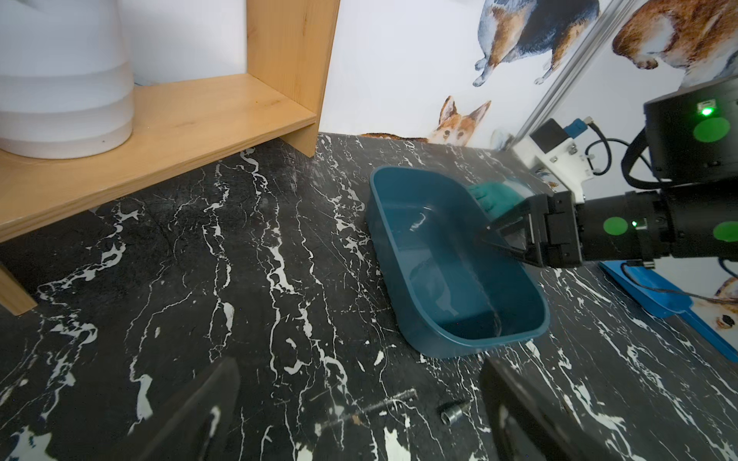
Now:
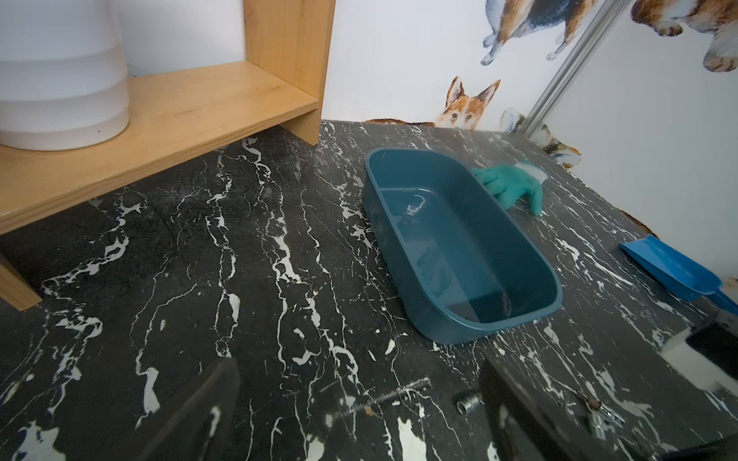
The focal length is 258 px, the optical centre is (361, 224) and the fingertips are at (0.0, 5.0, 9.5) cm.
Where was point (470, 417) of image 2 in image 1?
[454, 428]
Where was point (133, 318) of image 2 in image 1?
[128, 325]
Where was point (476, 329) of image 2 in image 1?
[463, 344]
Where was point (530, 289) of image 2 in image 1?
[520, 310]
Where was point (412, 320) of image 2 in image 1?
[402, 332]
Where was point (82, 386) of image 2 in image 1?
[76, 392]
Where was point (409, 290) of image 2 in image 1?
[402, 303]
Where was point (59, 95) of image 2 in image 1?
[68, 108]
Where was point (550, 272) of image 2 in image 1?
[534, 288]
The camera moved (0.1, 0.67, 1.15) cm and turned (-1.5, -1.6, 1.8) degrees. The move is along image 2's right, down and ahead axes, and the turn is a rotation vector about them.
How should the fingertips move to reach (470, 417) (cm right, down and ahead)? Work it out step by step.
Match in image 1: (454, 428)
Lens distortion: small
With the camera's turn undone = (454, 428) rotated by (1.5, 1.6, -1.8) degrees = (467, 416)
Parallax in x = 467 - 470 = -3 px, too small to triangulate
Depth ~ 22.0 cm
Right of the camera ~ 9.4 cm
Down from the camera ~ 15.5 cm
Offset = (right, down, depth) - fingertips = (9.4, 15.5, 22.0) - (0.0, 5.0, 9.5) = (9.4, 10.5, 12.5) cm
Between the fingers? no
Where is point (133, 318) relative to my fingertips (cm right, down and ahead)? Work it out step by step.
Match in image 1: (128, 325)
Lens distortion: small
With the camera's turn undone = (128, 325) rotated by (1.5, 1.6, -1.8) degrees = (146, 322)
Parallax in x = 146 - 133 = 13 px
Pixels from centre = 146 - 361 = -215 px
Depth = (focal length * move right - pixels from centre * move ahead) / parallax = (258 * 0.1 - (-215) * 1.15) / 13 = (25.8 - (-247.25)) / 13 = 273.05 / 13 = 21.0 cm
Right of the camera ~ -18.5 cm
Down from the camera ~ 7.2 cm
Offset = (right, down, depth) - fingertips = (-18.5, 7.2, 21.0) - (0.0, 5.0, 9.5) = (-18.5, 2.2, 11.5) cm
Between the fingers? no
